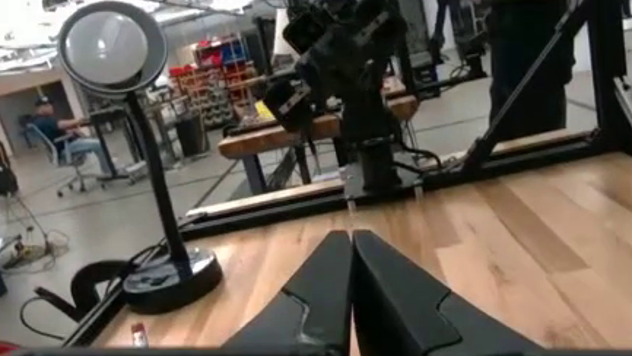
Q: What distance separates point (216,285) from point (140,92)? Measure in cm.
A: Straight-line distance, point (216,285) to point (140,92): 27.2 cm.
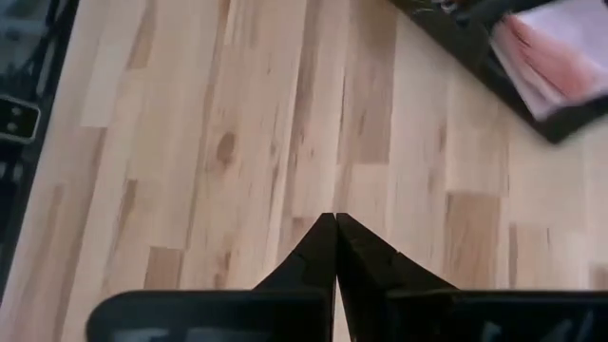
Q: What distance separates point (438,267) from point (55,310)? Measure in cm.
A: Straight-line distance, point (438,267) to point (55,310): 37.4 cm.
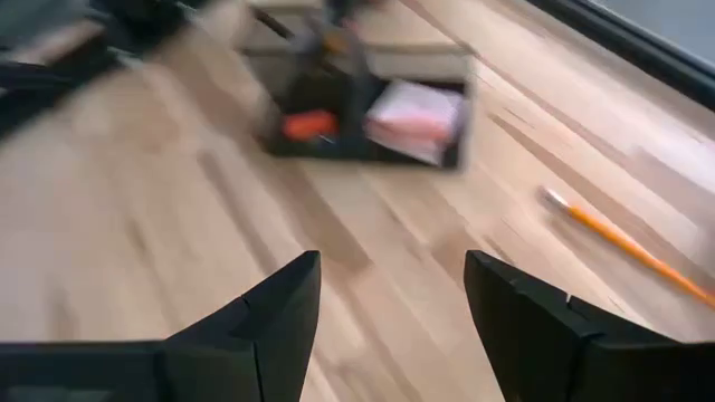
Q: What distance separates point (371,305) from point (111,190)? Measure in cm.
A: Straight-line distance, point (371,305) to point (111,190): 33.2 cm.
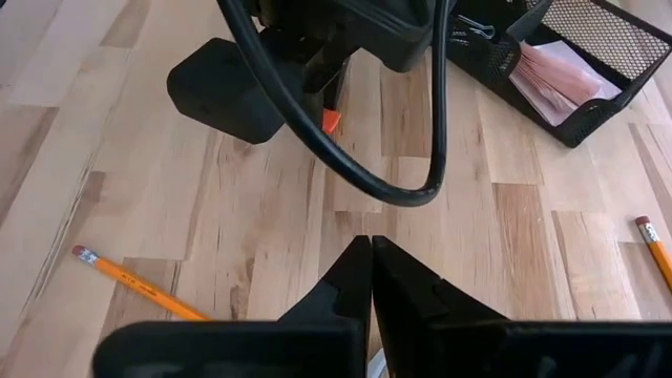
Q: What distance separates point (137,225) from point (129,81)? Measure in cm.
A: Straight-line distance, point (137,225) to point (129,81): 13.2 cm.
